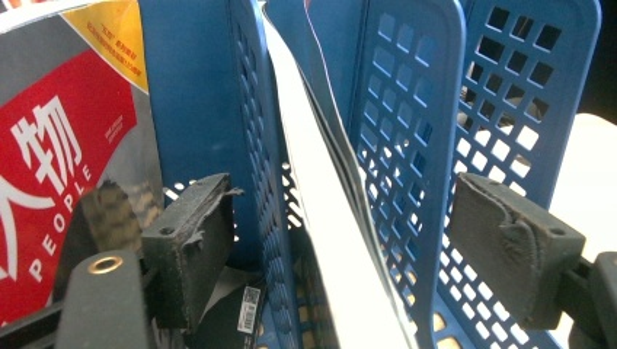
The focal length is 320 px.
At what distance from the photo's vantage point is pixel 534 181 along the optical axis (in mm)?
198

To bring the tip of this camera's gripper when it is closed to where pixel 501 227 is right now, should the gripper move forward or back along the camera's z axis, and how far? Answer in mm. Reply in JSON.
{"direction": "back", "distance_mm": 37}

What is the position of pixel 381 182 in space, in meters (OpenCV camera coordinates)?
(0.050, 0.006, 0.218)

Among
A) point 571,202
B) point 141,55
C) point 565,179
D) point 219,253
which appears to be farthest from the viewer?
point 565,179

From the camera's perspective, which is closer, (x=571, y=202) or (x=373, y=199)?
(x=373, y=199)

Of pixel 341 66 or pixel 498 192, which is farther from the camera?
pixel 341 66

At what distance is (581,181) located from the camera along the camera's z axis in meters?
0.47

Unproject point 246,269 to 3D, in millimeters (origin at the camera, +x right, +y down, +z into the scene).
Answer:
(-60, 90, 299)

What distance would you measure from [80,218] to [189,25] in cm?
11.1

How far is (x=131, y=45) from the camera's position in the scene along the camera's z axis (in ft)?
0.53

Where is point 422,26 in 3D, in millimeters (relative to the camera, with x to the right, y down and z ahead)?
(54, -70, 149)

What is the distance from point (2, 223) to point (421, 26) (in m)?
0.17

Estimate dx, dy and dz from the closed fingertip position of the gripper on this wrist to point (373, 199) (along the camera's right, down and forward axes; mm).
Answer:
(38, 11, 120)

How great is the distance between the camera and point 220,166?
0.765ft

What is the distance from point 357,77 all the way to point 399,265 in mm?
132

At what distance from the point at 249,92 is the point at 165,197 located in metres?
0.12

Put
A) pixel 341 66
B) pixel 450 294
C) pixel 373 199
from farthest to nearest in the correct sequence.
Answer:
1. pixel 450 294
2. pixel 373 199
3. pixel 341 66

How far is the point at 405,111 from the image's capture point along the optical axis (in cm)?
18.2

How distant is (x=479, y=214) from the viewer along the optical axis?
3.36 inches

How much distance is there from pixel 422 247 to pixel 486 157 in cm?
9.4

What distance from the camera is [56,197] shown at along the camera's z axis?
105mm

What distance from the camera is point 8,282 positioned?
0.08m

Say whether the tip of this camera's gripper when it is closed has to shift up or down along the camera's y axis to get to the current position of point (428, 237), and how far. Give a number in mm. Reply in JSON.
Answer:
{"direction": "down", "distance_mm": 29}

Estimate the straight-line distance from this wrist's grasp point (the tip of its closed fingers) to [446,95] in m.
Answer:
0.07

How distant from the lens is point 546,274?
0.218 ft

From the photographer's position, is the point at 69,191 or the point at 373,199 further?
the point at 373,199
